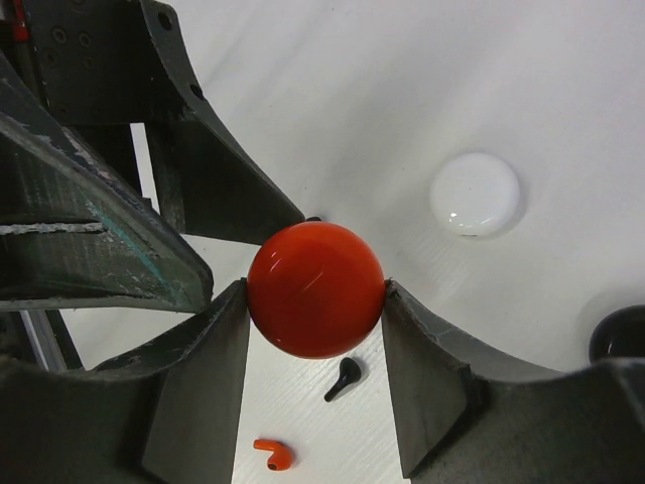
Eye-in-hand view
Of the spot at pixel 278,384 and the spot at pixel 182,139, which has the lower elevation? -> spot at pixel 278,384
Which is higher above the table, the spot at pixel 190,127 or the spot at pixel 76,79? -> spot at pixel 76,79
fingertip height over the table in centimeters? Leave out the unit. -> 11.2
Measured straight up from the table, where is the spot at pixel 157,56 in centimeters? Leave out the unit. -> 15.5
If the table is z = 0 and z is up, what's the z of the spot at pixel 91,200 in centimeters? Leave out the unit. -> 18.5
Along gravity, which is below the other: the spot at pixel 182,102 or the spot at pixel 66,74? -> spot at pixel 182,102
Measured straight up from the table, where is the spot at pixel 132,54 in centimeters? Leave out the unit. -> 16.0
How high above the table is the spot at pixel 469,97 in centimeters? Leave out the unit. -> 0.0
